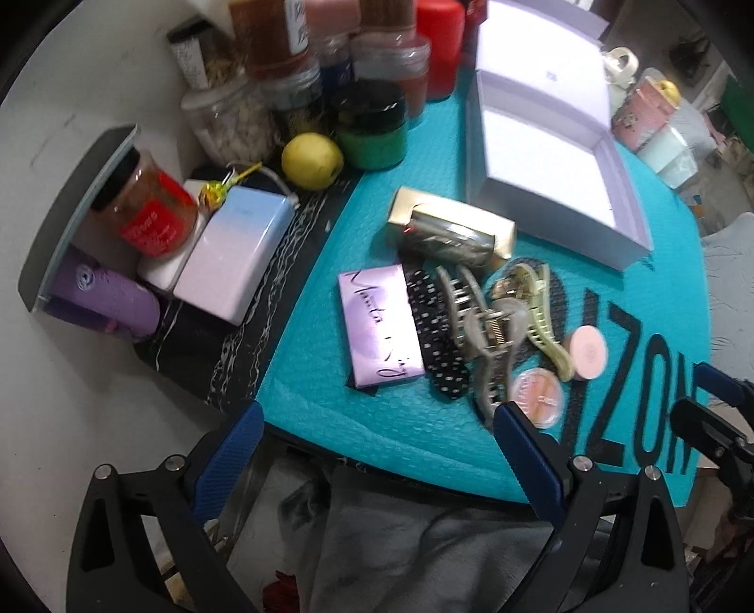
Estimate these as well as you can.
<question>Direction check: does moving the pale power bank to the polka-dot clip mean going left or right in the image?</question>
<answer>right</answer>
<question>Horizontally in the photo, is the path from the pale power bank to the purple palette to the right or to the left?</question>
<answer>right</answer>
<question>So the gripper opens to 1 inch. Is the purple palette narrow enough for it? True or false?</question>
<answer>false</answer>
